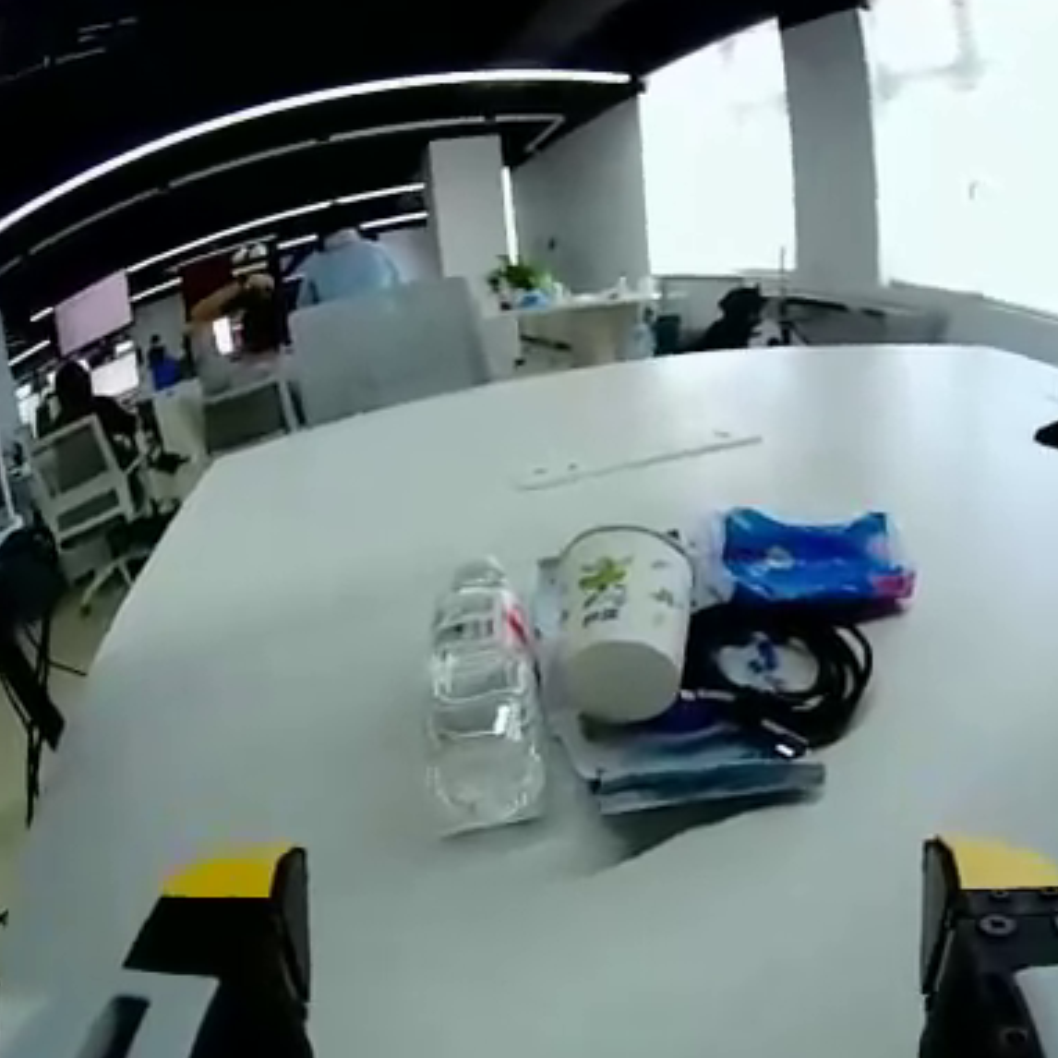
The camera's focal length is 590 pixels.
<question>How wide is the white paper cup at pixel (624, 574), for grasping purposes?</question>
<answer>5.5 cm, roughly.</answer>
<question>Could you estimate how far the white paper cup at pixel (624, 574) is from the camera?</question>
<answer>I'd estimate 27.2 cm.</answer>
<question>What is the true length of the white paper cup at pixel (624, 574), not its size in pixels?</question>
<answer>I'd guess 9.6 cm.</answer>
